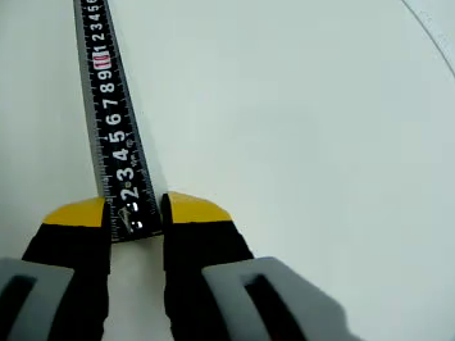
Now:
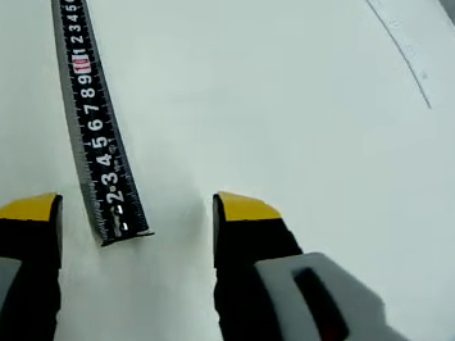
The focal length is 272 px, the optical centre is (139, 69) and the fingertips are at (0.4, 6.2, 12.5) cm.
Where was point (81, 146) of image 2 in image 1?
[97, 141]
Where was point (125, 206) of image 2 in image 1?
[140, 203]
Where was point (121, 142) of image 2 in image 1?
[138, 136]
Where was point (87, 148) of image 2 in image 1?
[103, 142]
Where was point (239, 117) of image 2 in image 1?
[270, 116]
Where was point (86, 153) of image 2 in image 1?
[102, 147]
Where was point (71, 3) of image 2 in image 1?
[93, 3]
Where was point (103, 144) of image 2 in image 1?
[120, 138]
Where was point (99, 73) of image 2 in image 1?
[119, 68]
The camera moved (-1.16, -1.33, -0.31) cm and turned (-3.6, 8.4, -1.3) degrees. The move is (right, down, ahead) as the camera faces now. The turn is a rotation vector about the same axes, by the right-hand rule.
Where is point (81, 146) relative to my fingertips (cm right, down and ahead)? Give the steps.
Same point in image 1: (97, 141)
Lens distortion: small
With the camera's turn undone = (97, 141) rotated by (3.6, -8.4, 1.3) degrees = (54, 124)
Parallax in x = 54 - 81 = -27 px
Pixels from centre = 54 - 139 = -85 px
Depth = (focal length * move right - pixels from centre * move ahead) / parallax = (272 * (-1.16) - (-85) * (-0.31)) / (-27) = (-315.52 - 26.35) / (-27) = -341.87 / (-27) = 12.7 cm
Right of the camera ≈ -2.8 cm
Down from the camera ≈ 3.8 cm
Offset = (right, down, depth) - fingertips = (-2.8, 3.8, 12.7) - (0.4, 6.2, 12.5) = (-3.2, -2.4, 0.2) cm
Would closing now pinch that exact spot? no
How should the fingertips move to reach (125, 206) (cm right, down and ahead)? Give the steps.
Same point in image 1: (140, 203)
Lens distortion: noticeable, but triangulation still works here
With the camera's turn undone = (140, 203) rotated by (3.6, -8.4, 1.3) degrees = (98, 183)
Parallax in x = 98 - 125 = -27 px
Pixels from centre = 98 - 139 = -41 px
Depth = (focal length * move right - pixels from centre * move ahead) / parallax = (272 * (-1.16) - (-41) * (-0.31)) / (-27) = (-315.52 - 12.71) / (-27) = -328.23 / (-27) = 12.2 cm
Right of the camera ≈ -0.7 cm
Down from the camera ≈ 6.8 cm
Offset = (right, down, depth) - fingertips = (-0.7, 6.8, 12.2) - (0.4, 6.2, 12.5) = (-1.1, 0.6, -0.3) cm
Would closing now pinch that exact spot? yes
